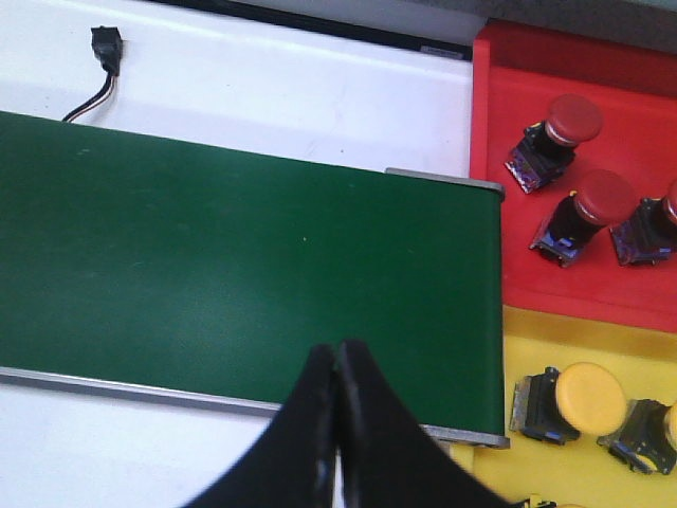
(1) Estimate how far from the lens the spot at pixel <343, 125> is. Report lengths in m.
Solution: Around 0.430 meters
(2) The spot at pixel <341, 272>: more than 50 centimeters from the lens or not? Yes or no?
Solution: No
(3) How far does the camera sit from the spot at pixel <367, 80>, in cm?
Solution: Around 45.1 centimeters
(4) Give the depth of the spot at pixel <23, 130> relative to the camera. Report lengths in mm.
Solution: Around 317 millimeters
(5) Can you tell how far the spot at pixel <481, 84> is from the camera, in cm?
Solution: Around 42.1 centimeters
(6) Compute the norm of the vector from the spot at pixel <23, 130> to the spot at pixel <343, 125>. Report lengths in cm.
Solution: Around 22.7 centimeters
